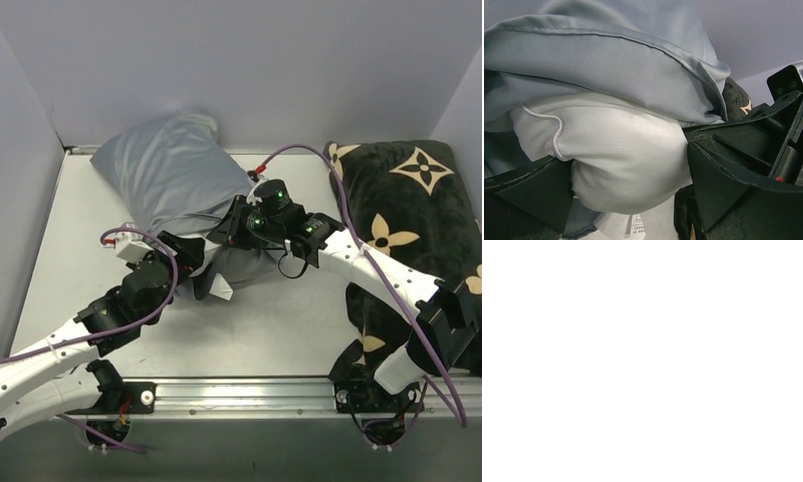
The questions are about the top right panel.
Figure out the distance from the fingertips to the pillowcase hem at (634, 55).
6.9 centimetres from the fingertips.
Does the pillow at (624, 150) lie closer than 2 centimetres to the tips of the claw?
No
